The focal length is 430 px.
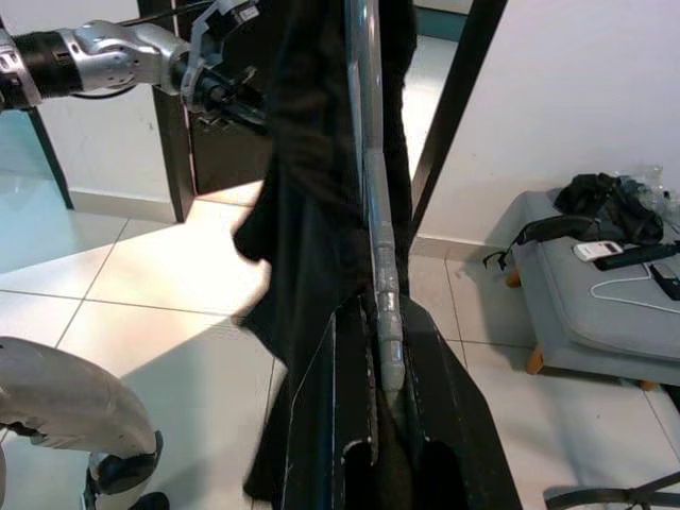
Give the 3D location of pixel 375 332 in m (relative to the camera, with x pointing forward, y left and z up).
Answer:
(0.080, -0.007, -0.016)

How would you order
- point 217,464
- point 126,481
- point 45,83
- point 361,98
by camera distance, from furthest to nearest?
point 217,464
point 126,481
point 45,83
point 361,98

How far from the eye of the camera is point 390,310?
7.8 centimetres

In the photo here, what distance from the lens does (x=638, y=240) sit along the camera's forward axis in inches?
40.04

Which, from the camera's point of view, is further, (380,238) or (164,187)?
(164,187)

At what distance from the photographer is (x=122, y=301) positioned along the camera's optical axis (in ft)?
3.48

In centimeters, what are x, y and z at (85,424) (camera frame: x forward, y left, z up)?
(51.8, 30.6, -21.5)

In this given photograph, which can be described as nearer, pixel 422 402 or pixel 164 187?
pixel 422 402

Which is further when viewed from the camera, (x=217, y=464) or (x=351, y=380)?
(x=217, y=464)

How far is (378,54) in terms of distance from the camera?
0.329ft

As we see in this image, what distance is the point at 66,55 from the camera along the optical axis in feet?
1.21

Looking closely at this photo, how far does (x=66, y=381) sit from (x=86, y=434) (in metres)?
0.09

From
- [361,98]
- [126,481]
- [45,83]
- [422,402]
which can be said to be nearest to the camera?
[422,402]

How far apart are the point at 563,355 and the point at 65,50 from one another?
1062 mm

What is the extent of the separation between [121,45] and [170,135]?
0.71 meters

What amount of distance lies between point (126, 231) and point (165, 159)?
25.1cm

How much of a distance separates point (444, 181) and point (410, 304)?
3.732 feet

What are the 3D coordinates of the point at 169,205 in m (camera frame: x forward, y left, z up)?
(1.192, 0.468, 0.113)

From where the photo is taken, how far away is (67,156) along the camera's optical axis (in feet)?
3.63

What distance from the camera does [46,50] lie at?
1.187 feet

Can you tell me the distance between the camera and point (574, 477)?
961 mm

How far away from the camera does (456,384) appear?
72mm

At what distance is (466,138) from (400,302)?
1.10 m
